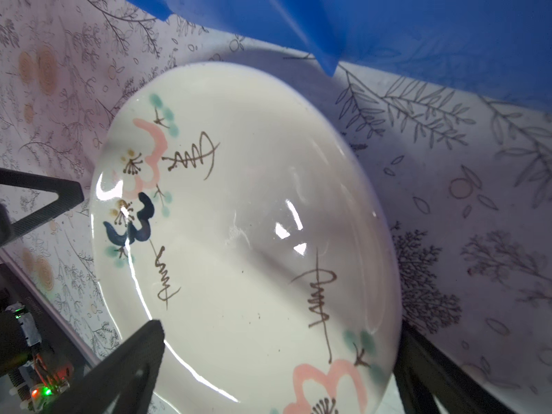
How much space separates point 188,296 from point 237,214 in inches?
2.71

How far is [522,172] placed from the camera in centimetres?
8.2

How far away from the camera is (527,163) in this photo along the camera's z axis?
0.08 m

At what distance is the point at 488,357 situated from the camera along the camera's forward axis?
9.4 cm

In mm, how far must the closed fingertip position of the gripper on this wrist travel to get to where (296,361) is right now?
39

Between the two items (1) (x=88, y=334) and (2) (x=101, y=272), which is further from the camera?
(1) (x=88, y=334)

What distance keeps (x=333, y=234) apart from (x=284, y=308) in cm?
4.9

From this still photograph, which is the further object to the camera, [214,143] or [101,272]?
[101,272]

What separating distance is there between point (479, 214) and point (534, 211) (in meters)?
0.01

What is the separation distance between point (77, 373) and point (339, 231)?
1.055 feet

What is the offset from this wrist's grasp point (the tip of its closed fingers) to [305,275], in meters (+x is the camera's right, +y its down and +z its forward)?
(0.015, -0.017, 0.019)

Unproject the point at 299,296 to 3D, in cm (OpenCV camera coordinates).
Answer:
(1.2, 4.2, 11.8)

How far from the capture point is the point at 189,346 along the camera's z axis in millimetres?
158

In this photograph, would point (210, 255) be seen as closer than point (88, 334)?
Yes

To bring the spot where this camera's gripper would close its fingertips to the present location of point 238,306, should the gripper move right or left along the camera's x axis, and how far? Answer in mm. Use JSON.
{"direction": "left", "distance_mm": 21}

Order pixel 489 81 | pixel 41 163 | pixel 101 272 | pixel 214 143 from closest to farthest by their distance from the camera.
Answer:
pixel 489 81 → pixel 214 143 → pixel 101 272 → pixel 41 163

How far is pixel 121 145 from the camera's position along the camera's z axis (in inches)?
5.71

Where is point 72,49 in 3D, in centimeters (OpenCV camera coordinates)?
(-16.4, -12.0, 18.5)

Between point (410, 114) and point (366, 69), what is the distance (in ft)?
0.09

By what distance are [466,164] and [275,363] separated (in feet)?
0.41

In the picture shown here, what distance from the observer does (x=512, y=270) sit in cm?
8.7

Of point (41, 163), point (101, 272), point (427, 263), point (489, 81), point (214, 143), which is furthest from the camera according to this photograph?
point (41, 163)

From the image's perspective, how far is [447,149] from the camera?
9.0 cm

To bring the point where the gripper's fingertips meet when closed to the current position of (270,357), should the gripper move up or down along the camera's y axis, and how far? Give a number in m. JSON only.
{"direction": "down", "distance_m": 0.029}

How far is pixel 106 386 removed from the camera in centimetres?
6.6

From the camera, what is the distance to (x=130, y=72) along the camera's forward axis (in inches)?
6.30

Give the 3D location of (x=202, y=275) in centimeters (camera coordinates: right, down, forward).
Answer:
(-4.6, 4.0, 14.8)
